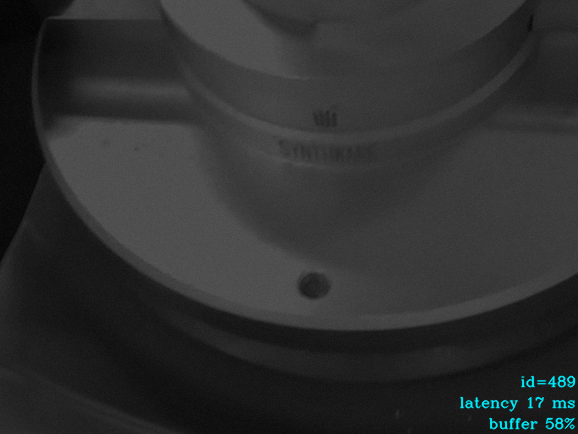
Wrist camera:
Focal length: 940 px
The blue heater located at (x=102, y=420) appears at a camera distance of 20.0 centimetres.
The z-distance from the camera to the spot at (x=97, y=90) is 20.8 centimetres.
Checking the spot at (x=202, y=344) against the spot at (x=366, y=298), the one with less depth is the spot at (x=366, y=298).
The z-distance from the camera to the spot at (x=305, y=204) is 18.7 centimetres.
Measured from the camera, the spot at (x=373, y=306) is 17.4 centimetres away.
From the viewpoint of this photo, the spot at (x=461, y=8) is 17.3 centimetres away.
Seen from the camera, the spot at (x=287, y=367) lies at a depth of 19.5 centimetres.
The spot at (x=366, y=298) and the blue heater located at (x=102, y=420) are 6.6 centimetres apart.
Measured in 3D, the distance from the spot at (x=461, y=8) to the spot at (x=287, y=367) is 7.9 centimetres.
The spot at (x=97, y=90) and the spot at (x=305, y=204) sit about 5.7 centimetres from each other.
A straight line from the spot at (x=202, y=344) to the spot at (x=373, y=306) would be 5.1 centimetres long.
